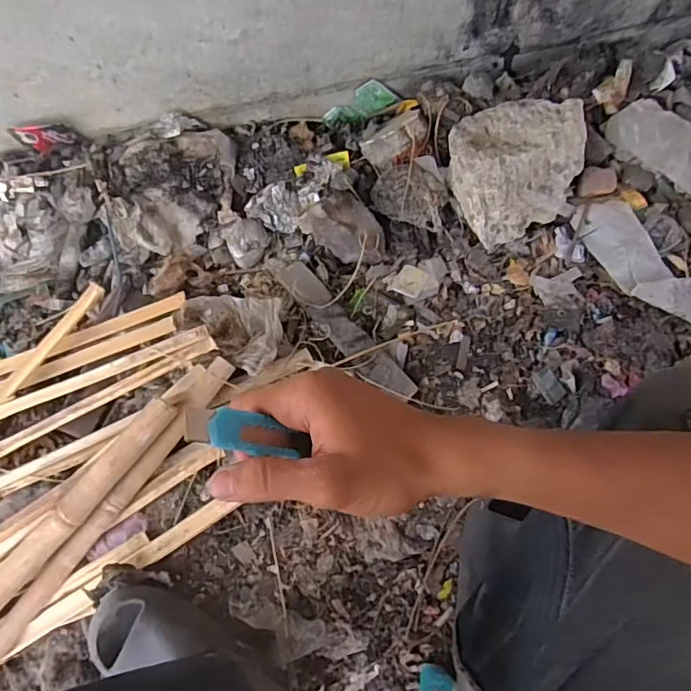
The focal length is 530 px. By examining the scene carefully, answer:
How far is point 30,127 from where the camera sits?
33.02 inches

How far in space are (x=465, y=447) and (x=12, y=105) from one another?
88.5 centimetres

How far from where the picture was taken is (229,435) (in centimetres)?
28.6

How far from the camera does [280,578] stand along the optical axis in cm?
73.8

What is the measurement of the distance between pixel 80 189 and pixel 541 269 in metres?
0.770

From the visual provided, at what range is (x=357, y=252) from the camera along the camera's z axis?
868mm

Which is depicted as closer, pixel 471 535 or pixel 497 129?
pixel 471 535

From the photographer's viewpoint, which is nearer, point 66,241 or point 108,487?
point 108,487

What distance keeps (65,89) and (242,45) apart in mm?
276

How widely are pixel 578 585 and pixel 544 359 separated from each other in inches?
18.60

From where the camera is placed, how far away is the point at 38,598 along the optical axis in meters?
0.719

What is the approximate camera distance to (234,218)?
2.881ft

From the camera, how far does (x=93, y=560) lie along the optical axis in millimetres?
739

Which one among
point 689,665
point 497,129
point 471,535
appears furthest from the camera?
point 497,129

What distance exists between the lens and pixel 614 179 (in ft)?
2.942

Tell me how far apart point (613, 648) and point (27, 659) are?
29.64 inches

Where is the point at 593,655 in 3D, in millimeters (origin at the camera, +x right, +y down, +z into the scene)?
(177, 220, 379)

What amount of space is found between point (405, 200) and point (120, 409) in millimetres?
567

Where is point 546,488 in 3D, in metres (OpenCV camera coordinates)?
(0.109, 0.077, 0.288)

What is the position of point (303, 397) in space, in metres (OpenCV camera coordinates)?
(-0.023, 0.029, 0.292)

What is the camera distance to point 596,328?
0.828 meters

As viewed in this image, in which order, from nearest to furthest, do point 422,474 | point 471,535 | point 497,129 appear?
point 422,474 → point 471,535 → point 497,129

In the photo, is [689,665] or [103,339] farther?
[103,339]
